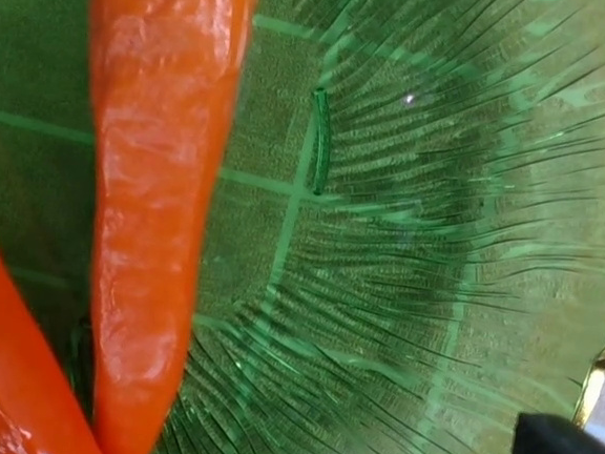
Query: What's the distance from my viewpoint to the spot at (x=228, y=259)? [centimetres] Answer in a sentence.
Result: In this image, the depth of the spot at (x=228, y=259) is roughly 26.0 cm.
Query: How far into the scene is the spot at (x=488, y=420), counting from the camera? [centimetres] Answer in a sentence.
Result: The z-distance from the camera to the spot at (x=488, y=420) is 24.1 cm.
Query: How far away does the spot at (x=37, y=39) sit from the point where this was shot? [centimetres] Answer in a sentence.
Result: The estimated depth of the spot at (x=37, y=39) from the camera is 25.1 cm.
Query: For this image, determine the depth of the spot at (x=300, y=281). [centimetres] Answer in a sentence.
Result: From the viewpoint of this photo, the spot at (x=300, y=281) is 26.1 cm away.
